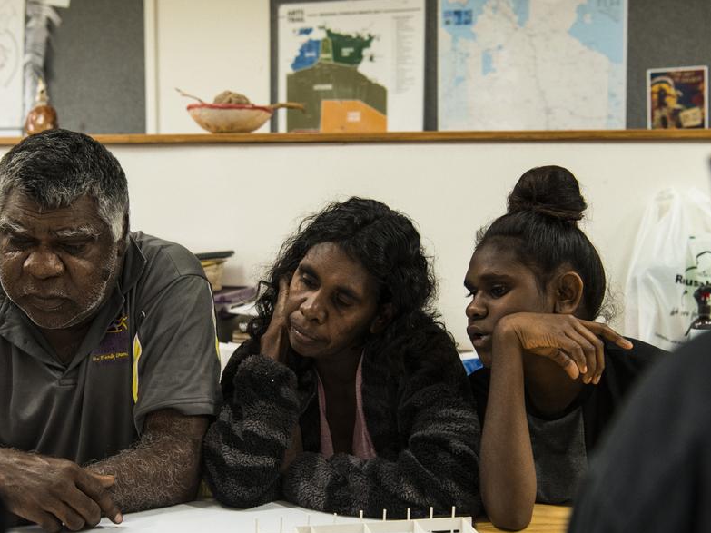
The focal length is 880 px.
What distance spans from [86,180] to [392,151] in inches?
40.5

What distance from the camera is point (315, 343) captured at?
5.86 feet

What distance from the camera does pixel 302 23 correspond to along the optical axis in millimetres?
4608

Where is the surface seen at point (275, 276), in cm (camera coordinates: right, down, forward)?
(-19, 2, 203)

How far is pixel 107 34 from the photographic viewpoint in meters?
4.88

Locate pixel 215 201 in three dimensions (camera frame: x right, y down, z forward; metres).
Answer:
(-0.42, -0.20, 2.61)

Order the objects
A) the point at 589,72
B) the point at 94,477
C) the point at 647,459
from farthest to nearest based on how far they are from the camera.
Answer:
1. the point at 589,72
2. the point at 94,477
3. the point at 647,459

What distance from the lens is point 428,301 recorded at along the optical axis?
2058 millimetres

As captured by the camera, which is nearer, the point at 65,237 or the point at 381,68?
the point at 65,237

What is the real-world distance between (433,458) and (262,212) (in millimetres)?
1185

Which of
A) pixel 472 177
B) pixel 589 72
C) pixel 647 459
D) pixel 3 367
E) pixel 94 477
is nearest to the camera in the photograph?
pixel 647 459

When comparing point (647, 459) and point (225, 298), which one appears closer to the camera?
point (647, 459)

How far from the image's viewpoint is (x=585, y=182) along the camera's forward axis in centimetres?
250

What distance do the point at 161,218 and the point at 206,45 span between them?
2386 millimetres

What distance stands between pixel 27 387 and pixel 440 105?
3.09m

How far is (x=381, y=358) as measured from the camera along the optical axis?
1819mm

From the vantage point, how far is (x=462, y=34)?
4443 millimetres

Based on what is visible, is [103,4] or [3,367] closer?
[3,367]

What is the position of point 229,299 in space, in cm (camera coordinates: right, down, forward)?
(-37, 10, 256)

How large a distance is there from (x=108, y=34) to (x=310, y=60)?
47.1 inches

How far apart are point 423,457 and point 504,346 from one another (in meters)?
0.26

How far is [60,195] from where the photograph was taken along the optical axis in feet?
5.54

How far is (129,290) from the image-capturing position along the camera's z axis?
6.10 feet
